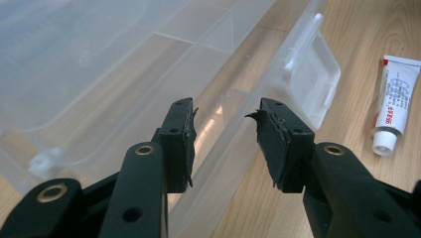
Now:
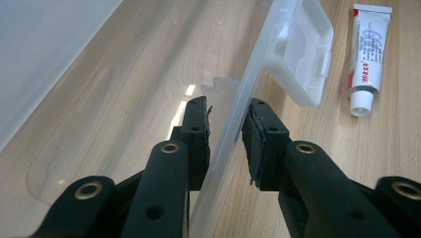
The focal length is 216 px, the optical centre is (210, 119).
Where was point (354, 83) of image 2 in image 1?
[378, 124]
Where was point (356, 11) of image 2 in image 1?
[386, 61]
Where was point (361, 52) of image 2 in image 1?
[387, 97]
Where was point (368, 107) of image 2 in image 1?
[391, 147]
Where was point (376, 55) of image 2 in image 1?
[402, 101]
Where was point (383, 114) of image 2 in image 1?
[407, 157]
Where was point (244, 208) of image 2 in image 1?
[261, 222]
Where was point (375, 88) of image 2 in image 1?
[399, 131]
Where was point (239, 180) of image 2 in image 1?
[259, 196]
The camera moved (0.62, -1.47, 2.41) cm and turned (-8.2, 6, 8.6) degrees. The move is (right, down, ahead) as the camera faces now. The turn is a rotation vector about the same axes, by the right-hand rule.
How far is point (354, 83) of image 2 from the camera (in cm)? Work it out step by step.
Same point in image 1: (378, 124)
Lens distortion: small
With the camera's turn undone = (378, 124) rotated by (8.2, -6, -8.6) degrees = (343, 72)
Parallax in x = 343 - 354 = -11 px
Pixels from centre = 343 - 210 = 133 px
Depth = (focal length * move right - pixels from centre * move ahead) / parallax = (216 * 0.62 - 133 * 2.41) / (-11) = (133.92 - 320.53) / (-11) = -186.61 / (-11) = 17.0 cm
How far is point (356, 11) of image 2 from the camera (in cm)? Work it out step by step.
Same point in image 1: (386, 61)
Lens distortion: small
With the camera's turn undone = (386, 61) rotated by (8.2, -6, -8.6) degrees = (347, 8)
Parallax in x = 347 - 356 = -9 px, too small to triangulate
Depth by eye ~ 22.0 cm
